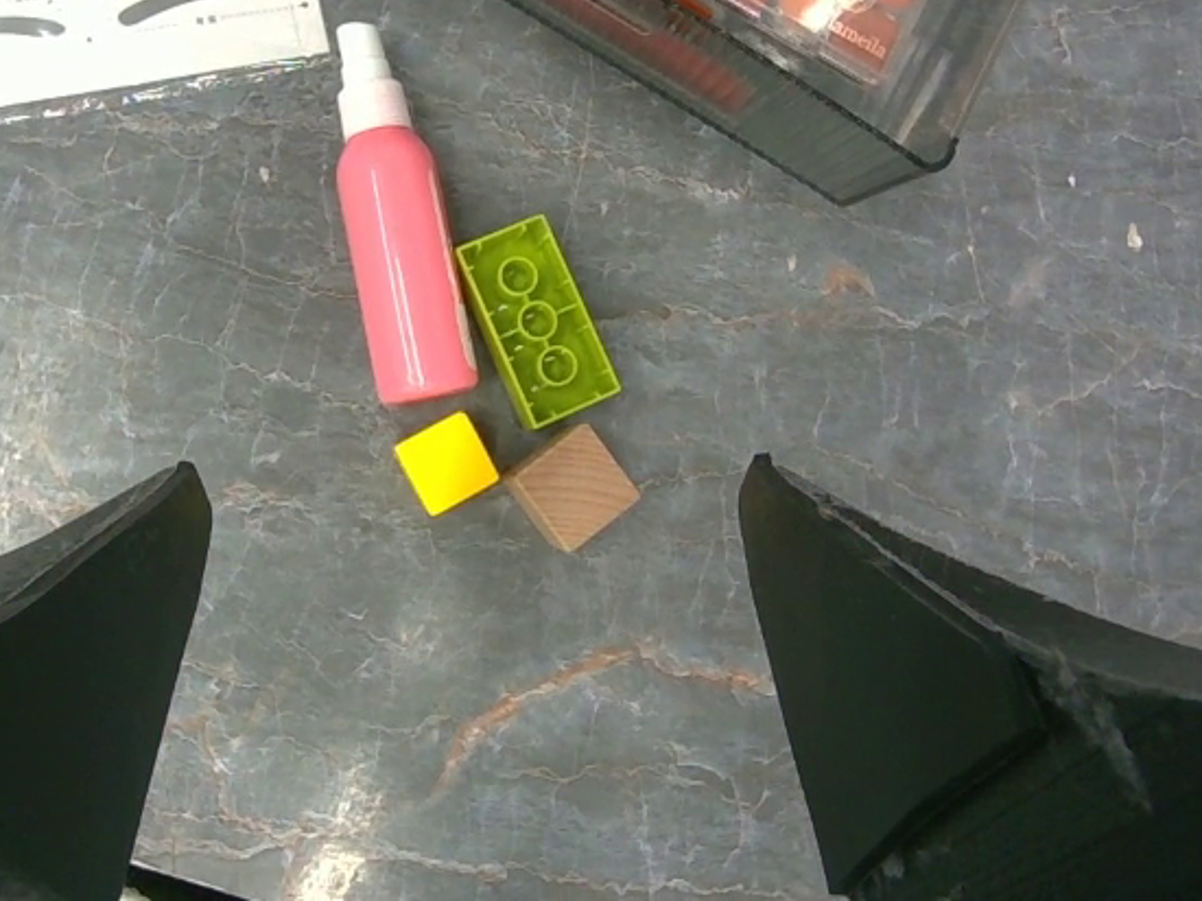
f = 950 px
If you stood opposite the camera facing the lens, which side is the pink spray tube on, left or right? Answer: right
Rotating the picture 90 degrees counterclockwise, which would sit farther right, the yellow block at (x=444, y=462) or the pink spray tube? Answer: the yellow block
